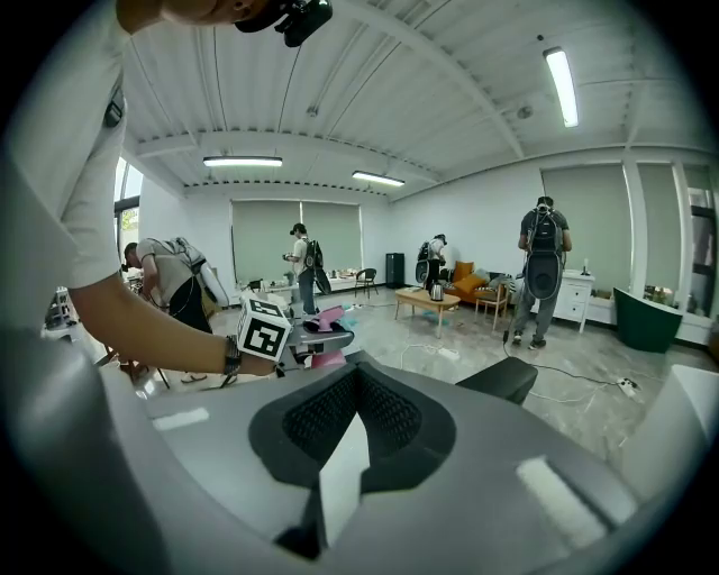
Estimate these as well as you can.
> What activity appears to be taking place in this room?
Several people wearing backpack-style gear seem to be working at separate spots, perhaps collecting data with hand-held grippers.
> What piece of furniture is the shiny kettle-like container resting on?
The shiny container is on the low wooden table.
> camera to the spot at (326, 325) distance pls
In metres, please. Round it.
0.3
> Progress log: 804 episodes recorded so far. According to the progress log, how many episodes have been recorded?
804 episodes
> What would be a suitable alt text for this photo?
Fisheye view from a gripper in a bright white room where several people work with equipment on their backs.
